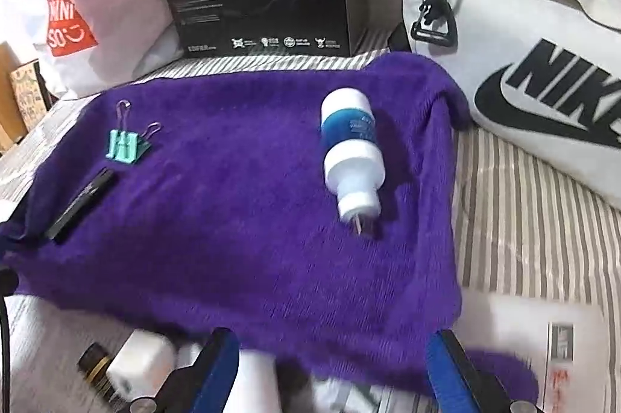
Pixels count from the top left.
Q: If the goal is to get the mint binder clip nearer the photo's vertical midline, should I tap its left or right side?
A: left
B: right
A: A
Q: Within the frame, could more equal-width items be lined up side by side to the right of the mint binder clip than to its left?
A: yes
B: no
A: A
